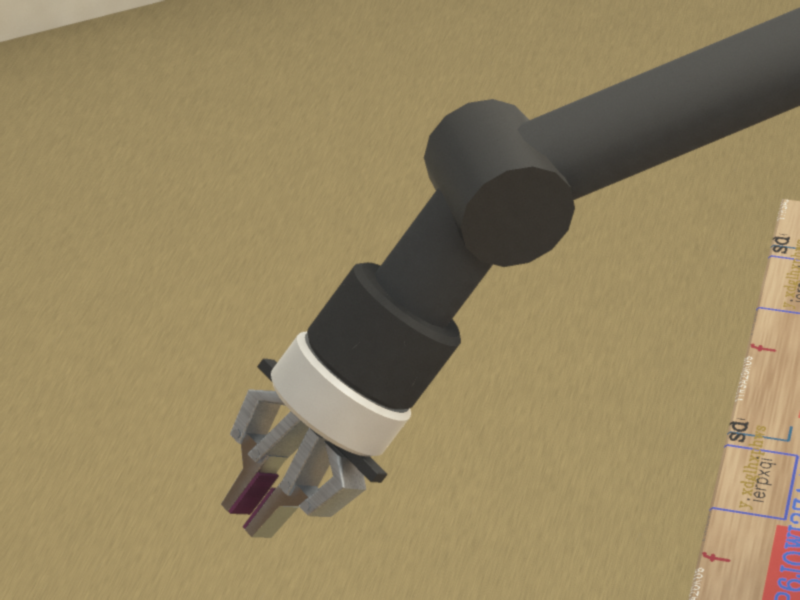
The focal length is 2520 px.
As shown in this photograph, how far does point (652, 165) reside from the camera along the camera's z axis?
1.170 metres

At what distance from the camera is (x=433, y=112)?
3.403m

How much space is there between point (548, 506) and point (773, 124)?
83.6 cm

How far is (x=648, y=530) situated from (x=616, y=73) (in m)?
0.937

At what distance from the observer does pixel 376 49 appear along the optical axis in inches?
139.18

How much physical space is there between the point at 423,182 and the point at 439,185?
6.889ft

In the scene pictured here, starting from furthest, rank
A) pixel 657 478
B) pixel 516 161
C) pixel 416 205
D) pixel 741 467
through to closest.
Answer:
pixel 416 205 → pixel 657 478 → pixel 741 467 → pixel 516 161

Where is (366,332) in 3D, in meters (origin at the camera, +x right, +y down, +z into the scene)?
(-0.015, 0.015, 1.167)

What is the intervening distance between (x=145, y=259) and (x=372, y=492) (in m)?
0.526

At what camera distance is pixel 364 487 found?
1.204 metres

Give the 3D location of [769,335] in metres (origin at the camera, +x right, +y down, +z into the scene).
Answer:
(0.245, 0.023, 1.670)

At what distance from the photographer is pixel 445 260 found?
1.165 metres

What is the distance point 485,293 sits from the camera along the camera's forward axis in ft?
10.088

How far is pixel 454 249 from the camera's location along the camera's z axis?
3.815ft

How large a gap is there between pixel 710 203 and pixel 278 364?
2082 millimetres

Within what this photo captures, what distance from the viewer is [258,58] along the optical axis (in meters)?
3.518

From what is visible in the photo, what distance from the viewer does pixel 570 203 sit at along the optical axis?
115.6 cm

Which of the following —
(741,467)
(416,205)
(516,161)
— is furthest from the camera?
(416,205)

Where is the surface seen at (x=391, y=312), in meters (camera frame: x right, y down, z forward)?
(-0.004, 0.006, 1.163)

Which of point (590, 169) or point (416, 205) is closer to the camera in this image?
point (590, 169)

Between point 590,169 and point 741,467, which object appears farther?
point 741,467

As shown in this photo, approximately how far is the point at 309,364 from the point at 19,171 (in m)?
2.177
